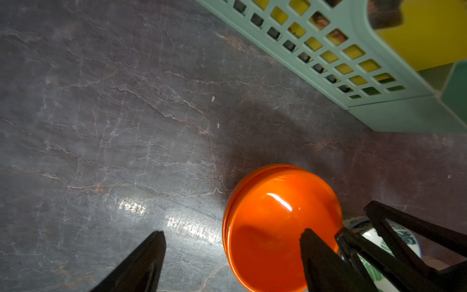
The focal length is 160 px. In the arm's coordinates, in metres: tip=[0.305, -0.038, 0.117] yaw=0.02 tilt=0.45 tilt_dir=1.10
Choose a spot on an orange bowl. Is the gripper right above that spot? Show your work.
Orange bowl: at (281, 201)
Where the gripper would land: (212, 183)
Gap right in the picture ≈ 0.072 m
Gap up in the picture ≈ -0.014 m
Picture right, in the arm's axes = (cos(yaw), sin(yaw)) = (cos(0.02), sin(0.02)) = (1.000, 0.020)
Picture up, in the arm's axes = (-sin(yaw), cos(yaw)) = (-0.020, 1.000)
Move = gap right × picture right + gap up × picture up = 0.072 × (1.000, 0.020) + (-0.014) × (-0.020, 1.000) = (0.072, -0.013) m
Goal = tip + move = (0.305, -0.038) + (0.072, -0.013) = (0.377, -0.051) m
Length of the move = √(0.072² + (-0.013)²) = 0.073 m
Lined up (within 0.02 m)? 0.073 ≥ 0.02, so no
